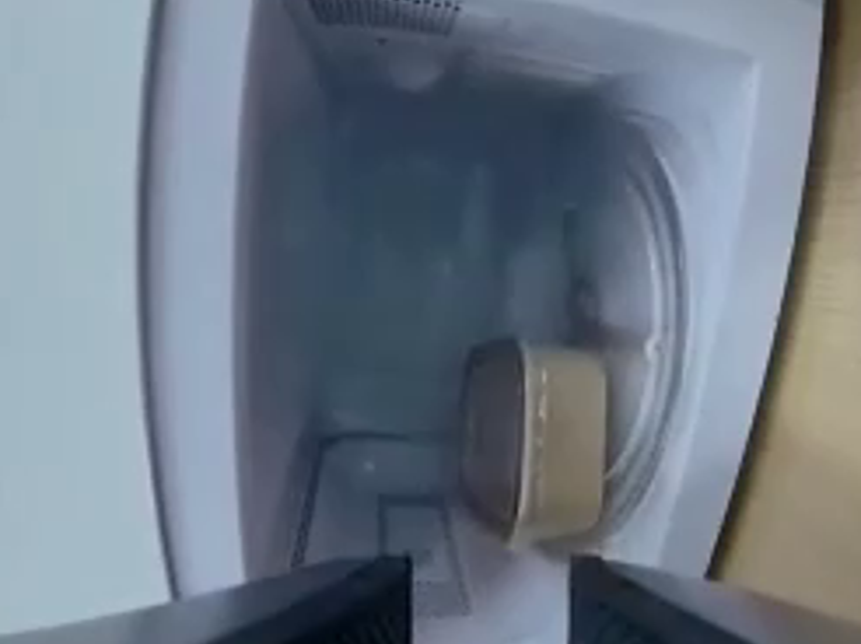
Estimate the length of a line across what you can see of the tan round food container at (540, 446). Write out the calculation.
Actual span ~ 10.3 cm
Edges: (525, 544), (544, 349)
Span in pixels = sqrt((544 - 525)**2 + (544 - 349)**2) = 196 px
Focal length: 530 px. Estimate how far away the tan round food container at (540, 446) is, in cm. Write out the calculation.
Depth = focal length * actual span / span in pixels = 530 * 10.3 / 196 = 27.9 cm
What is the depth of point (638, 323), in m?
0.250
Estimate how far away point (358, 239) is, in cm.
41.7
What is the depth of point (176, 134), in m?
0.141
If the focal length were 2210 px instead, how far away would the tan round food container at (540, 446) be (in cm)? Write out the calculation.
Depth = focal length * actual span / span in pixels = 2210 * 10.3 / 196 = 116.1 cm
